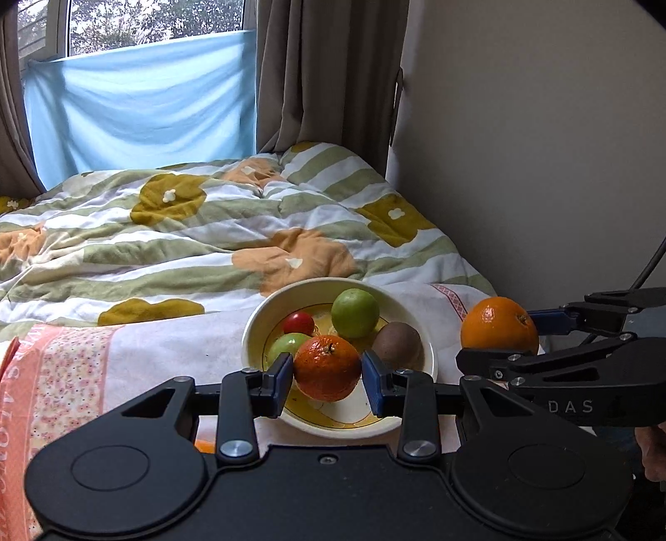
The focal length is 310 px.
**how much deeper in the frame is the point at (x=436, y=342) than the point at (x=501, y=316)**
It's 7.5 in deeper.

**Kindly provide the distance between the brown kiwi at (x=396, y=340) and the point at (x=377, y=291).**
Straight line: 3.2 in.

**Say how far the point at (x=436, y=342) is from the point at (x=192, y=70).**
approx 54.8 in

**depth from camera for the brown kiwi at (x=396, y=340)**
It's about 12.0 in away.

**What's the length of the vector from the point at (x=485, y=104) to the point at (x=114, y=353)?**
Roughly 44.0 in.

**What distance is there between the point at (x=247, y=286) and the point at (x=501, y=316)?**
Around 21.4 in, point to point.

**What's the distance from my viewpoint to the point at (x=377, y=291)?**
14.5 in or so.

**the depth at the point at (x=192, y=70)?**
Maybe 39.3 in.

